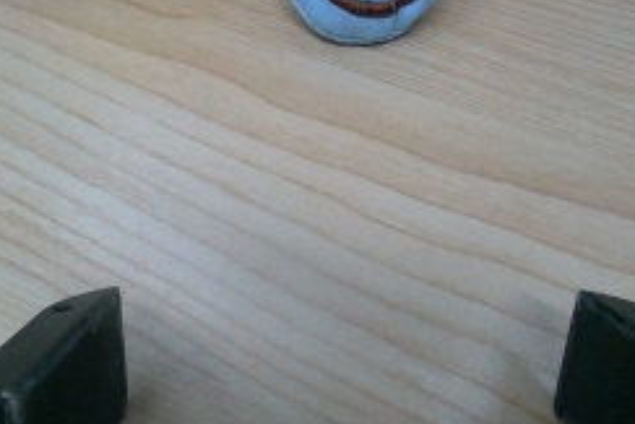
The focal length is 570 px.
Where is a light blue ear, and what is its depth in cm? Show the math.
Position in the image: (360, 16)
Edge pixels: (300, 15), (422, 15)
Size in pixels = 422 - 300 = 122 px
Actual size ~ 3.1 cm
Distance = focal length * actual size / size in pixels = 570 * 3.1 / 122 = 14.5 cm
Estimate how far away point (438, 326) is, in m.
0.11
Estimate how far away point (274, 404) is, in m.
0.10
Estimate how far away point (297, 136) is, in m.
0.13
